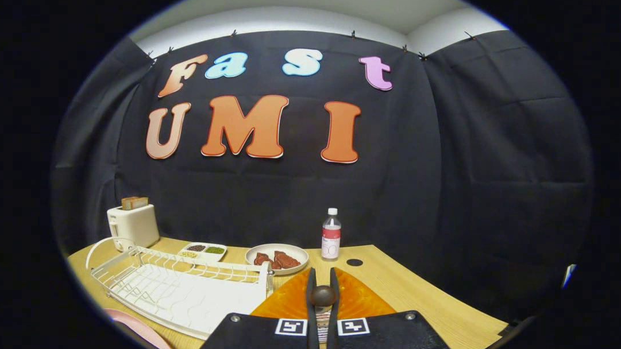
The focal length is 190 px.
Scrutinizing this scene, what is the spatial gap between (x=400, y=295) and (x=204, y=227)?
74.0cm

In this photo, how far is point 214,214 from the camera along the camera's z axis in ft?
2.204

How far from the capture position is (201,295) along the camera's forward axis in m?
0.253

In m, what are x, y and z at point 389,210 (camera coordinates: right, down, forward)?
(0.346, 0.177, 0.763)

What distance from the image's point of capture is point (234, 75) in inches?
27.51

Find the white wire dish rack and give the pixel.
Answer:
[178,290]

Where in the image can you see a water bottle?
[330, 235]

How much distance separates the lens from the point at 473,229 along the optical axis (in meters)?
0.536

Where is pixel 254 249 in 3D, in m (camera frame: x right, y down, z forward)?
(-0.187, 0.277, 0.554)

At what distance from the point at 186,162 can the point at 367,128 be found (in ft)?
2.584

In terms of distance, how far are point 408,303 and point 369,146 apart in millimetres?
676

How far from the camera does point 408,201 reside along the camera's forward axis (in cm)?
74.9

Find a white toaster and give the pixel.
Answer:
(132,225)

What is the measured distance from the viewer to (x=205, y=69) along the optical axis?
67.9 cm

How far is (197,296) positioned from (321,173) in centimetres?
62.9

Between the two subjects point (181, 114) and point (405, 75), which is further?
point (405, 75)

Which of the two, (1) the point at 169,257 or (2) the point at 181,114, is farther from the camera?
(2) the point at 181,114

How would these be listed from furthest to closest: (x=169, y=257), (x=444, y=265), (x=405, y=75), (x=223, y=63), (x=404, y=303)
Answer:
(x=405, y=75), (x=223, y=63), (x=444, y=265), (x=169, y=257), (x=404, y=303)

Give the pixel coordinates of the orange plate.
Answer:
(357, 299)

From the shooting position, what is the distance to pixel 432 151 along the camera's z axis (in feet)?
2.435

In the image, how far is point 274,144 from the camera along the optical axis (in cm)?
71.5

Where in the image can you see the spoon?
(323, 295)
